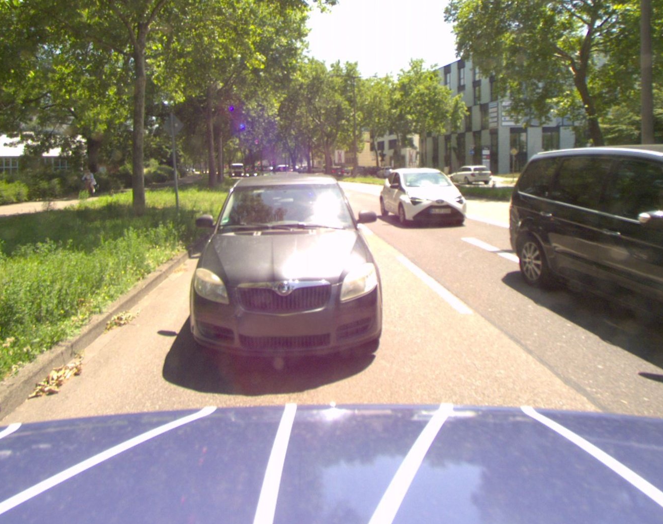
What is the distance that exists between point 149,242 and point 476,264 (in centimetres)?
562

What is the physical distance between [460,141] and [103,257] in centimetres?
6489

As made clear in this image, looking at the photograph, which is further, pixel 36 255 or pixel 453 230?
pixel 453 230

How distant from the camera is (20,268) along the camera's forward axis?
6.79m

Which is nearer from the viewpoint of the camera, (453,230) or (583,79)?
(453,230)

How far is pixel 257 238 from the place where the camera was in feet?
17.2

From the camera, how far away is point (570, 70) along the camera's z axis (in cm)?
3110

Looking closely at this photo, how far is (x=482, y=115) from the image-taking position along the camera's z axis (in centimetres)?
6632

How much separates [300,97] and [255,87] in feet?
94.2

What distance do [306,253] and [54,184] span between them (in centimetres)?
2411

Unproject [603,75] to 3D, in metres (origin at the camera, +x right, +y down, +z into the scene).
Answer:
(16.21, -11.16, 27.41)

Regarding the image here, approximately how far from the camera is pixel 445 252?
359 inches

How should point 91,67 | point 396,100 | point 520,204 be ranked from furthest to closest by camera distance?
point 396,100 > point 91,67 > point 520,204

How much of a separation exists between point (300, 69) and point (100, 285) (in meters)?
30.8

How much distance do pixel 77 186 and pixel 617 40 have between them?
30160mm

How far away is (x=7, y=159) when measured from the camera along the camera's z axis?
54.6m

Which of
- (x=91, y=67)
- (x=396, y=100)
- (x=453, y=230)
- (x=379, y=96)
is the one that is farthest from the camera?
(x=396, y=100)

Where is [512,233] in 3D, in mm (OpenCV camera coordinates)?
(2344, -406, 6288)

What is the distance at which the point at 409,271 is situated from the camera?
296 inches

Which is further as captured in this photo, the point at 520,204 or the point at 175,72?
the point at 175,72

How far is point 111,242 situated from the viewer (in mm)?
8894

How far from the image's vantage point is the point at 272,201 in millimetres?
4782

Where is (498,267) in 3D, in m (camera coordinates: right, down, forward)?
(2.65, 0.04, 7.78)
